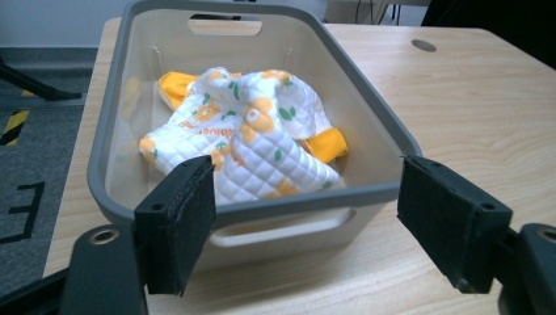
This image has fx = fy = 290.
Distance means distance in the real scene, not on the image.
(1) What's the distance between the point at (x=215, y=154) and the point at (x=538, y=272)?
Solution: That's roughly 19.2 centimeters.
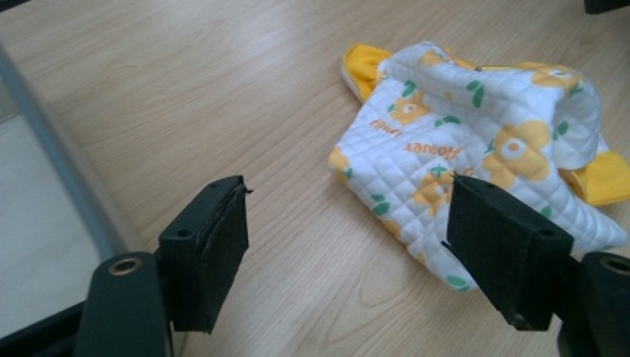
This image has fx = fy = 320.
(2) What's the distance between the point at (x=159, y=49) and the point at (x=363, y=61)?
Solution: That's roughly 19.4 centimeters.
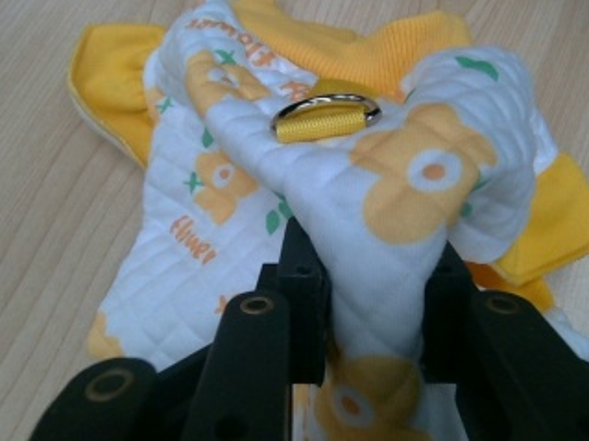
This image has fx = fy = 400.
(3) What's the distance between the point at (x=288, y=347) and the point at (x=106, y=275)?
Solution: That's roughly 12.8 centimeters.
